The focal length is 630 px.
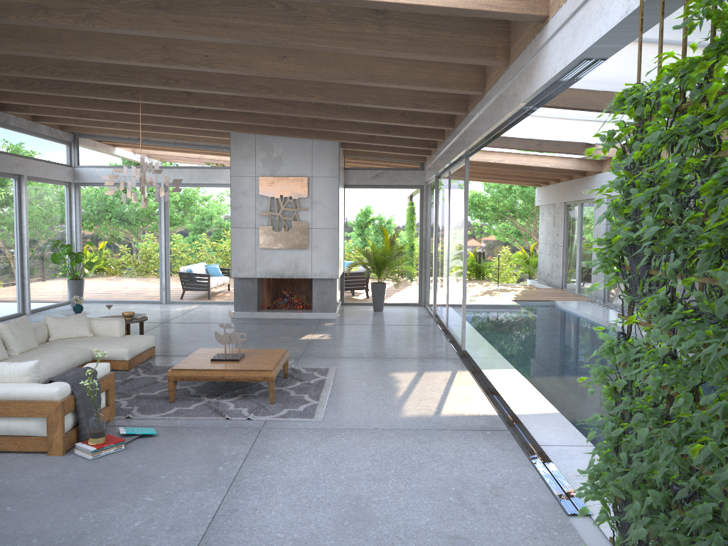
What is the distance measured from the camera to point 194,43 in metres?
6.47

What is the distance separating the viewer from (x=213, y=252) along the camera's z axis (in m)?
14.1

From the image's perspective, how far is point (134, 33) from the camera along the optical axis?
5411 mm

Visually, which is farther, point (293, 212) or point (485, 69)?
point (293, 212)

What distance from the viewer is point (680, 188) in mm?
2308

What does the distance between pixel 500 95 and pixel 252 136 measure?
6.94 metres

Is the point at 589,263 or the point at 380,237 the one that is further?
the point at 380,237

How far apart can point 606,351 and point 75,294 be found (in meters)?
12.4

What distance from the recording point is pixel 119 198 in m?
14.0

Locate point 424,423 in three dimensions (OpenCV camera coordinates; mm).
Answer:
(539, 1348, 5653)

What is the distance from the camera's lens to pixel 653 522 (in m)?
2.47

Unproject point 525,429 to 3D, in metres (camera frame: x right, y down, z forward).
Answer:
(1.40, 1.36, 5.46)

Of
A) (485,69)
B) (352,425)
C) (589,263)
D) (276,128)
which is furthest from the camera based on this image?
(276,128)

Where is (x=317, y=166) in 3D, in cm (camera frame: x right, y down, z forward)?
(-87, -200, 1181)

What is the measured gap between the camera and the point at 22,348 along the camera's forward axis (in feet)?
23.0

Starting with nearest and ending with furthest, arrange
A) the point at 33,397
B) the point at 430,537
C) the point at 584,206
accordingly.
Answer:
the point at 430,537 < the point at 33,397 < the point at 584,206

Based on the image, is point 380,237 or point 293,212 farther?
point 380,237

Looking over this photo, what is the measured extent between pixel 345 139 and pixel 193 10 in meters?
5.97

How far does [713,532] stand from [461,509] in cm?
204

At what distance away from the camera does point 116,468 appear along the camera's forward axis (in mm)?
4552

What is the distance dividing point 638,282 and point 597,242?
0.27 m

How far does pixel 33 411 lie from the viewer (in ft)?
15.6

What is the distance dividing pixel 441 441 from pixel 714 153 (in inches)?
141
